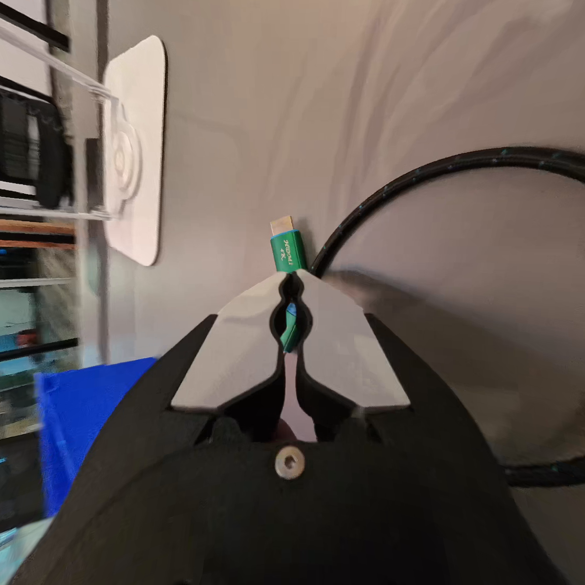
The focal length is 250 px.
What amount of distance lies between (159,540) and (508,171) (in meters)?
0.146

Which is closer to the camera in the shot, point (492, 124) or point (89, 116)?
point (492, 124)

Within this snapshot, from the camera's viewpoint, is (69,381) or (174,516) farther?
(69,381)

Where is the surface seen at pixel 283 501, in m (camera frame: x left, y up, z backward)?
(0.002, -0.037, -0.044)

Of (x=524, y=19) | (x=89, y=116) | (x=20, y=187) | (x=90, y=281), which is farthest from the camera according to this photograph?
(x=20, y=187)

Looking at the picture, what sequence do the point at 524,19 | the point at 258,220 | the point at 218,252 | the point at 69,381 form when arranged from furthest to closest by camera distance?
the point at 69,381 > the point at 218,252 > the point at 258,220 > the point at 524,19

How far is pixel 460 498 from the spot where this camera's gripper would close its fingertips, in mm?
114

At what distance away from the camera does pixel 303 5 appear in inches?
5.49

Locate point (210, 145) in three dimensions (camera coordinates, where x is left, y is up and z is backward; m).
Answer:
(0.068, 0.122, -0.205)

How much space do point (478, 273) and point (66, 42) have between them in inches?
84.95

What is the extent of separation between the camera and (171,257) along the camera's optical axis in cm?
26.5

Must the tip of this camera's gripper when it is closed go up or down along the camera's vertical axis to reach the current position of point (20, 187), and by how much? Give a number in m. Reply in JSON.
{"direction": "up", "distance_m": 1.150}

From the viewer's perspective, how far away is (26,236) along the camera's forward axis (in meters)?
1.398

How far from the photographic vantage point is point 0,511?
83.8cm

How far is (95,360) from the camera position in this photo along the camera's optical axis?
493 mm

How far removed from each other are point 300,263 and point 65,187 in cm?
176.9

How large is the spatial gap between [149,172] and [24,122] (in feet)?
6.408

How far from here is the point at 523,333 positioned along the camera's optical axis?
0.097 meters

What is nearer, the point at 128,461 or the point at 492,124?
the point at 128,461

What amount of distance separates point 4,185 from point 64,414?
3.972m

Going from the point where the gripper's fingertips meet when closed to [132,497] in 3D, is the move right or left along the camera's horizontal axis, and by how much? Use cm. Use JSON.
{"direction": "left", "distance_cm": 2.9}

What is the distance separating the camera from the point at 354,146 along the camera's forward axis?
0.427 ft

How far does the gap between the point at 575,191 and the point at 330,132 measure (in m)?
0.108

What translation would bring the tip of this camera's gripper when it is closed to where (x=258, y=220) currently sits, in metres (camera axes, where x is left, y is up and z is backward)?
(0.025, 0.042, -0.036)

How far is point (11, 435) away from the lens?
13.406 feet

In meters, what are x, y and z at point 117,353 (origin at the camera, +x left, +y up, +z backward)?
(0.289, -0.100, -0.404)

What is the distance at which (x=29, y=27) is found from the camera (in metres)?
1.184
